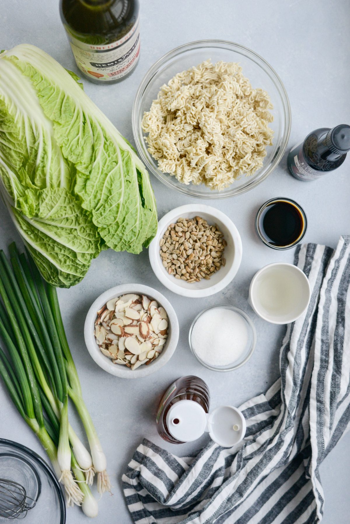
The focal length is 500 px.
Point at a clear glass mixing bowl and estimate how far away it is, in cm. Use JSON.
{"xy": [256, 80], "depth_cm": 64.4}
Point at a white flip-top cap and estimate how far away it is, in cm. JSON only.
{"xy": [202, 422], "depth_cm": 58.8}
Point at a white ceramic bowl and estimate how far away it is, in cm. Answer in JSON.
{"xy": [107, 360], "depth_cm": 62.0}
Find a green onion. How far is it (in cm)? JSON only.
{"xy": [78, 395], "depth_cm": 64.7}
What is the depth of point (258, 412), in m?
0.671
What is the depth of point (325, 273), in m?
0.668
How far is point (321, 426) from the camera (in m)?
0.649
